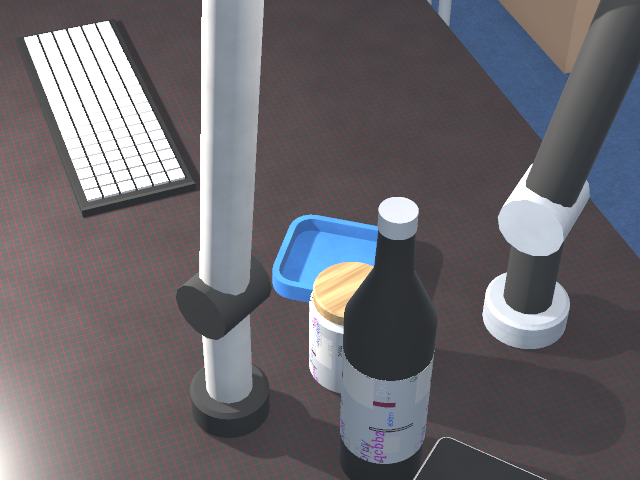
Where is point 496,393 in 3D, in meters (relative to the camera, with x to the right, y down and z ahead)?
(0.169, 0.147, 1.188)

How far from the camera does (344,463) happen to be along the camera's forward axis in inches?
43.68

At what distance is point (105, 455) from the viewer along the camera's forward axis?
1129 millimetres

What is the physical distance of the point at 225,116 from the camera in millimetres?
895

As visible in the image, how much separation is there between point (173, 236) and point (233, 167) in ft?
1.401

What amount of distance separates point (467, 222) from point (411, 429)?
1.214ft

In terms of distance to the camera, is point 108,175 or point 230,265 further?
point 108,175

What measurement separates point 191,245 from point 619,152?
178.3cm

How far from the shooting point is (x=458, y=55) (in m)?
1.602

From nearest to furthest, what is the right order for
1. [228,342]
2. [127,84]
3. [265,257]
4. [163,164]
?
[228,342] → [265,257] → [163,164] → [127,84]

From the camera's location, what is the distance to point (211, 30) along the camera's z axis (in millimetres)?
846

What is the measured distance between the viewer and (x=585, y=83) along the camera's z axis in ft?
3.347

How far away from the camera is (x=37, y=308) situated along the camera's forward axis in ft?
4.145

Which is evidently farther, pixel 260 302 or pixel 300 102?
pixel 300 102

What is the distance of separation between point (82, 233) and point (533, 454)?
540 mm

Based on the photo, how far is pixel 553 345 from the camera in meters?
1.234

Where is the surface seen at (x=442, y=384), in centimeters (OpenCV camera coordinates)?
(11.8, 13.9, 119.6)
